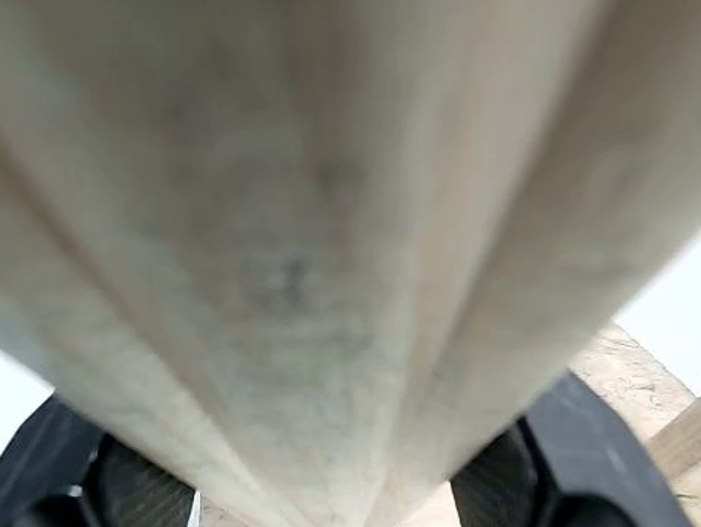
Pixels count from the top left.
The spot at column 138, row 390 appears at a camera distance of 2in.
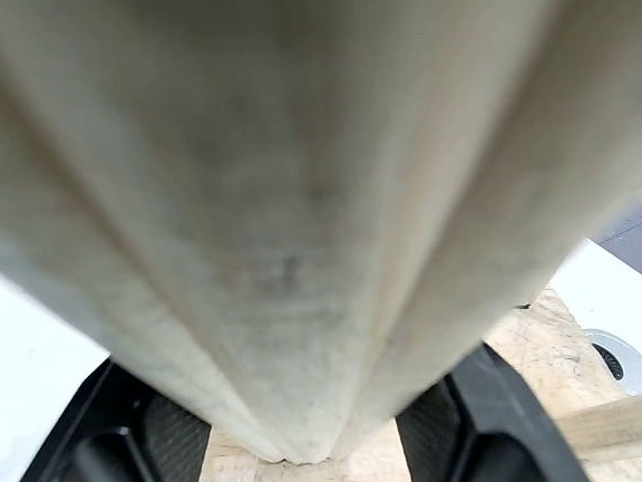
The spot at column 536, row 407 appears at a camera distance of 2in.
